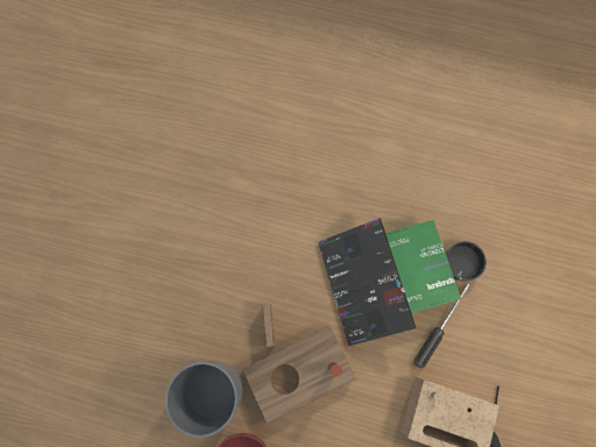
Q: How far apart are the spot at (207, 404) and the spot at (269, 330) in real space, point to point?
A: around 13 centimetres
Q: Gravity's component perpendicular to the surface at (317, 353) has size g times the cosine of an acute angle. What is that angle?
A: around 0°
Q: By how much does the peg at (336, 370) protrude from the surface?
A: around 6 centimetres
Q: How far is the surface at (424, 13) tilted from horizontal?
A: around 0°
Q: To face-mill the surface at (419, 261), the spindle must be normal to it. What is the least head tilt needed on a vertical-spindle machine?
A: around 0°
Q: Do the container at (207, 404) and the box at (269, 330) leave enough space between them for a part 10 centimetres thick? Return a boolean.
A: false
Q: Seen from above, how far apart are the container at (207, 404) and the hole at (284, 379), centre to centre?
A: around 10 centimetres
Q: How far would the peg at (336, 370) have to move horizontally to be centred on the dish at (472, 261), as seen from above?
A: around 24 centimetres
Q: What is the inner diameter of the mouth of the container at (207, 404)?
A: around 8 centimetres
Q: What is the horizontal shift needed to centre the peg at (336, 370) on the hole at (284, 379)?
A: around 7 centimetres
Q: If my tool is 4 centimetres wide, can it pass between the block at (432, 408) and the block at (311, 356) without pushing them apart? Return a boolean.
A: true
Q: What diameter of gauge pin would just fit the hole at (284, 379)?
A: around 4 centimetres
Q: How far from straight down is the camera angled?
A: around 12°
